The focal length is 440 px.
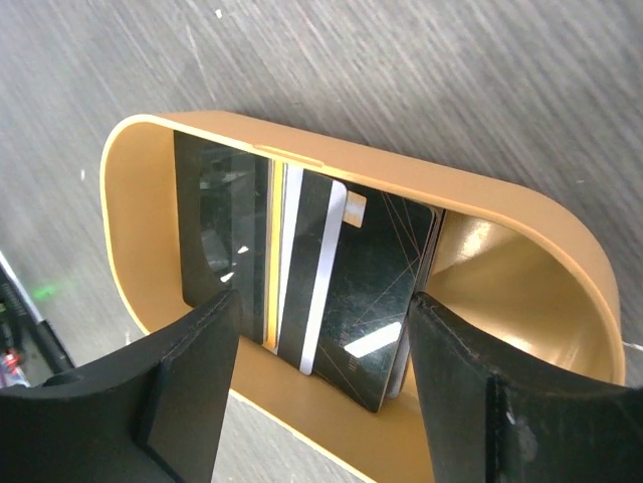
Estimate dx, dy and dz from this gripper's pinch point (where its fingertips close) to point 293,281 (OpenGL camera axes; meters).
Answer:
(-0.011, 0.004, -0.023)

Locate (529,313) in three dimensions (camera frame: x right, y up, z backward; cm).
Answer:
(6.9, -2.4, -14.1)

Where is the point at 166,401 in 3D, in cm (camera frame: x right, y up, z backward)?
(-2.9, -3.0, -8.2)

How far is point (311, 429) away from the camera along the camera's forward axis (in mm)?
161

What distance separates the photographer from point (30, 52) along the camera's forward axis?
0.26 metres

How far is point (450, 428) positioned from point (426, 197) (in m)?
0.06

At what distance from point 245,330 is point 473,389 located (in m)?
0.13

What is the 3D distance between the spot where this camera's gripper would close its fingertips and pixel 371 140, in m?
0.06

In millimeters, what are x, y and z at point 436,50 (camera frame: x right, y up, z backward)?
(35, 58, -133)

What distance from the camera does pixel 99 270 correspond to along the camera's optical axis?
0.29 meters

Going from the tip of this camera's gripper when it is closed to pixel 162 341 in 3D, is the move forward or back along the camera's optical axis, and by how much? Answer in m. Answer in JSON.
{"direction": "back", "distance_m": 0.052}

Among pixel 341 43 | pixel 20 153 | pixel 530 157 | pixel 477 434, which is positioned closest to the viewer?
pixel 477 434

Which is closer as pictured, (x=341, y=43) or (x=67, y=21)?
(x=341, y=43)

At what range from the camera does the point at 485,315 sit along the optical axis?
150 mm

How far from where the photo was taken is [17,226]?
34.8cm

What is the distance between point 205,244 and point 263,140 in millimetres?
74

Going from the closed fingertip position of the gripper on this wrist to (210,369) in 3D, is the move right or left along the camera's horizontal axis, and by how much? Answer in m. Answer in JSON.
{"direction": "left", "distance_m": 0.029}

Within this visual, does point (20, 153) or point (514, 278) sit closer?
point (514, 278)

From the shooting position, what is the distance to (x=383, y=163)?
131mm

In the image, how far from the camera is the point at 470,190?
4.59 inches

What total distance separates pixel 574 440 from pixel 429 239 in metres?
0.09

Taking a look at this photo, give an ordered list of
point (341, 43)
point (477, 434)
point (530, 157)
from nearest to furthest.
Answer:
point (477, 434) → point (530, 157) → point (341, 43)

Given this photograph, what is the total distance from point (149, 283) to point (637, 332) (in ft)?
0.63

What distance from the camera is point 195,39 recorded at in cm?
18.5

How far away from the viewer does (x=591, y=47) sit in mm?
111

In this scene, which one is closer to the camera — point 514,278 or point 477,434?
point 477,434

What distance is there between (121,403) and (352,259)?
9.9 centimetres
